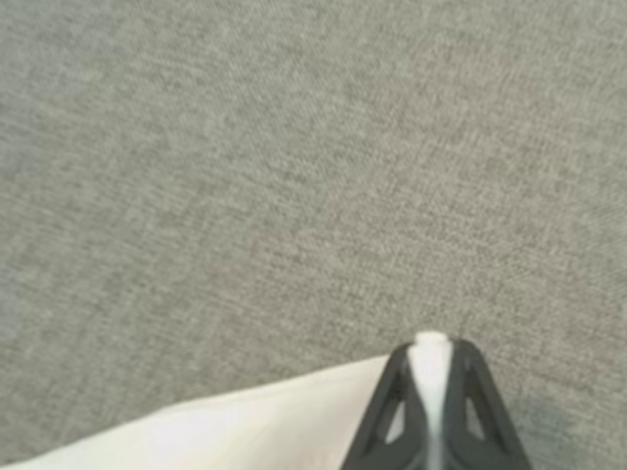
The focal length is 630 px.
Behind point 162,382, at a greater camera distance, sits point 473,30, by 2.9 cm.
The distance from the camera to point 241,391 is 11.5 cm.
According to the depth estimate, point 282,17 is 15.4 cm from the camera.
